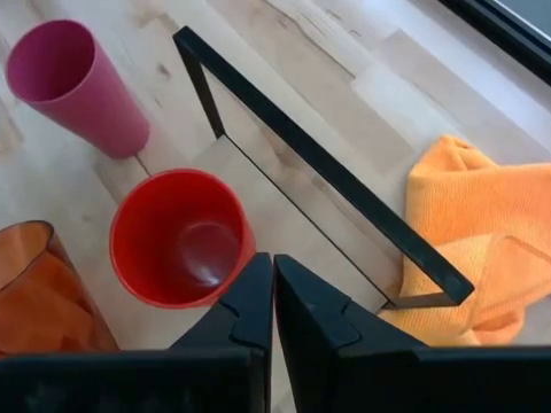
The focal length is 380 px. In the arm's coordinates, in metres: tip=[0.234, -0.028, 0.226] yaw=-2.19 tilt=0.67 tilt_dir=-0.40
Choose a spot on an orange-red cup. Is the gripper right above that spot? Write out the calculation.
Orange-red cup: pixel (181, 240)
Spot straight below the gripper: (302, 301)
Offset right in the image ≈ -0.096 m
Offset up in the image ≈ 0.048 m
Image right, in the arm's axes = (cos(yaw), sin(yaw)) = (cos(-2.19), sin(-2.19)) = (-0.580, -0.814)
Image up, in the arm's axes = (-sin(yaw), cos(yaw)) = (0.814, -0.580)
Move = offset right × image right + offset up × image up = -0.096 × (-0.580, -0.814) + 0.048 × (0.814, -0.580) = (0.095, 0.050) m
Goal = tip + move = (0.234, -0.028) + (0.095, 0.050) = (0.329, 0.022) m
Distance to move = √(0.095² + 0.050²) = 0.107 m
Lined up (within 0.02 m)? 0.107 ≥ 0.02, so no
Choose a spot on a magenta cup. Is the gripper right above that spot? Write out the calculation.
Magenta cup: pixel (64, 80)
Spot straight below the gripper: (302, 301)
Offset right in the image ≈ -0.204 m
Offset up in the image ≈ 0.191 m
Image right, in the arm's axes = (cos(yaw), sin(yaw)) = (cos(-2.19), sin(-2.19)) = (-0.580, -0.814)
Image up, in the arm's axes = (-sin(yaw), cos(yaw)) = (0.814, -0.580)
Move = offset right × image right + offset up × image up = -0.204 × (-0.580, -0.814) + 0.191 × (0.814, -0.580) = (0.274, 0.055) m
Goal = tip + move = (0.234, -0.028) + (0.274, 0.055) = (0.508, 0.027) m
Distance to move = √(0.274² + 0.055²) = 0.279 m
Lined up (within 0.02 m)? 0.279 ≥ 0.02, so no
